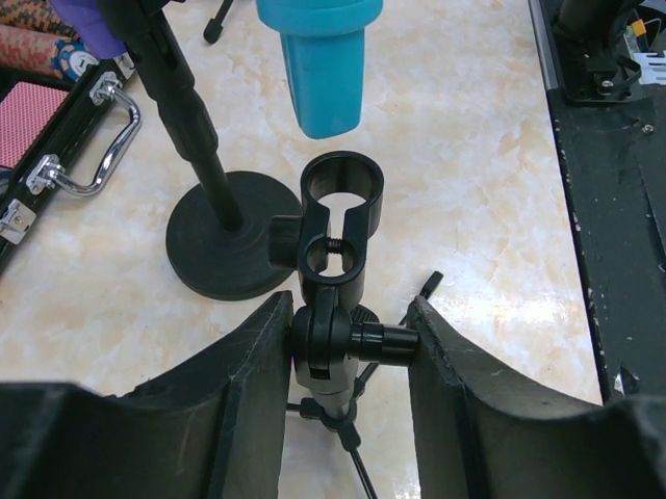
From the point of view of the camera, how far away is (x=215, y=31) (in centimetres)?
46.0

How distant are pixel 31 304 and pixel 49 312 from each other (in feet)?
0.055

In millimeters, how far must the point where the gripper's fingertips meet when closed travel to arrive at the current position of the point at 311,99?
67

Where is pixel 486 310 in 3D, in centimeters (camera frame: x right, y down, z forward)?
(11.3, 4.5, 32.6)

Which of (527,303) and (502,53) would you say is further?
(502,53)

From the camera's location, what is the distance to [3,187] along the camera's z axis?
1.148 ft

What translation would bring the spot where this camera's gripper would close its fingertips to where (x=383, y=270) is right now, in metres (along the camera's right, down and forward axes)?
(0.034, -0.003, 0.195)

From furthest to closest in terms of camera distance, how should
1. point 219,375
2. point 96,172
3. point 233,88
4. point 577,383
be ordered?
point 233,88 > point 96,172 > point 577,383 > point 219,375

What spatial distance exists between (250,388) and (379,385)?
0.794 feet

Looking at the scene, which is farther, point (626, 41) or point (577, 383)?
point (626, 41)

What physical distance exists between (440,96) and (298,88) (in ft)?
1.100

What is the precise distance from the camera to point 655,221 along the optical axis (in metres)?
0.347

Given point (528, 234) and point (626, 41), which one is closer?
point (528, 234)

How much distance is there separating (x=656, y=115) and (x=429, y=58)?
0.702 ft

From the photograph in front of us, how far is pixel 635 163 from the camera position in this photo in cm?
37.2

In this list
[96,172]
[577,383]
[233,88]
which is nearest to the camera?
[577,383]

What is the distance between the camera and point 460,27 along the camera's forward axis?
0.463 meters

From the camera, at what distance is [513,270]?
33.9 centimetres

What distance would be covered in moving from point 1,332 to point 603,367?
432 mm

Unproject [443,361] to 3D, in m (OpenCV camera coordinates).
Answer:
(0.022, 0.022, 0.089)

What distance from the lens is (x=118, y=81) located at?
1.316ft

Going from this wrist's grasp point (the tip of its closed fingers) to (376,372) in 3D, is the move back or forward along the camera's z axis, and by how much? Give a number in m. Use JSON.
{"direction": "forward", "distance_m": 0.161}

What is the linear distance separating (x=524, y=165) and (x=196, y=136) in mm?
277

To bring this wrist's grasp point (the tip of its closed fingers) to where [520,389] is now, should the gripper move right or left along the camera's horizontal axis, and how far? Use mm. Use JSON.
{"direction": "right", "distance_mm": 27}

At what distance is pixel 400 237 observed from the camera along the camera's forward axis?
35.6cm

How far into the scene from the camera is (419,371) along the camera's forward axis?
107 mm

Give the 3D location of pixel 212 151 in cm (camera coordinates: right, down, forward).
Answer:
(-6.9, -5.7, 26.2)
